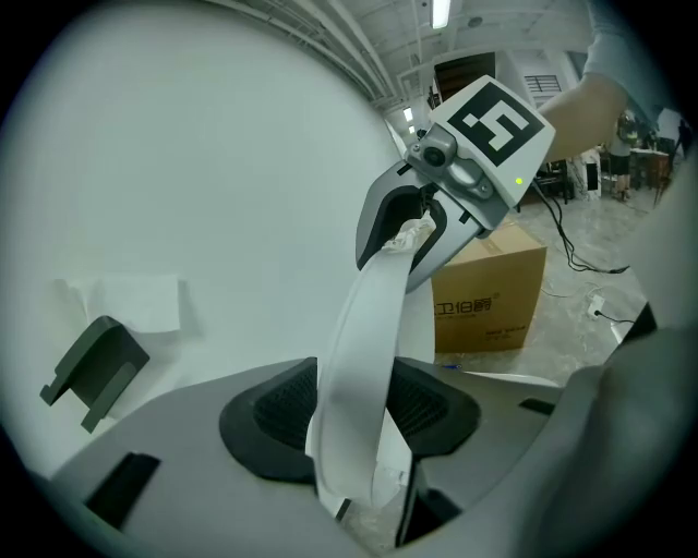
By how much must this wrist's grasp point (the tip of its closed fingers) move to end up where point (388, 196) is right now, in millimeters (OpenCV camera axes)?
(28, -129, 32)

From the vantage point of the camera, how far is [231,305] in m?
0.314

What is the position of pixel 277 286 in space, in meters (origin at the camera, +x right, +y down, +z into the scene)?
(-0.192, 0.022, 0.419)

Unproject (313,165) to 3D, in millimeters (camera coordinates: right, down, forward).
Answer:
(-153, -478, 611)

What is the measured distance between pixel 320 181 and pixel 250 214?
37.7 centimetres

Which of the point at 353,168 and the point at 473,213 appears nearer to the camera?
the point at 473,213

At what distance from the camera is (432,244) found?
0.128 meters

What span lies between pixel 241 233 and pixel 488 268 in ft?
2.695

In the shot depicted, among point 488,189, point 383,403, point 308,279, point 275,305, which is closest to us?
point 383,403

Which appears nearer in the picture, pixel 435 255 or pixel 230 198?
pixel 435 255

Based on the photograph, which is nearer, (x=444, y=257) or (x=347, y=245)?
(x=444, y=257)

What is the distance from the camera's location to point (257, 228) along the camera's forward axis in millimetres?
389

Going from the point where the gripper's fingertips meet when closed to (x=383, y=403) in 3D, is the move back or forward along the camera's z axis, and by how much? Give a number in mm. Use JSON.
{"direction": "back", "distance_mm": 37}

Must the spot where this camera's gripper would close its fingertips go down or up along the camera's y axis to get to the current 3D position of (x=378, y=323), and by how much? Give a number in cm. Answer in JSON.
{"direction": "up", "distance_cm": 2.7}

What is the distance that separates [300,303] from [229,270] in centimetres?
21.5

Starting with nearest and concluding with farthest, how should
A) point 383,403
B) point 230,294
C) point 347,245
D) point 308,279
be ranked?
point 383,403 < point 230,294 < point 308,279 < point 347,245

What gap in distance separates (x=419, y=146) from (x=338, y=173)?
789 millimetres

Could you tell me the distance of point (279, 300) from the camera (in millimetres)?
417

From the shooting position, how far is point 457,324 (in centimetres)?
73.0

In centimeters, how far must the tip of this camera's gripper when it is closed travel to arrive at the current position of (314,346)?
42.4

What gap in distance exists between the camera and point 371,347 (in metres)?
0.087

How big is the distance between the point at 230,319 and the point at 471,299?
85.3 cm

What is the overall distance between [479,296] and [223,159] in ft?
3.323

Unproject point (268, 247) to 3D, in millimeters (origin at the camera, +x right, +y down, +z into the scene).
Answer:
(-215, -80, 410)

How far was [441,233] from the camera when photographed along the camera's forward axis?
0.126 metres

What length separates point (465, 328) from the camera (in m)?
0.726

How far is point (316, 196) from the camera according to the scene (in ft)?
1.972
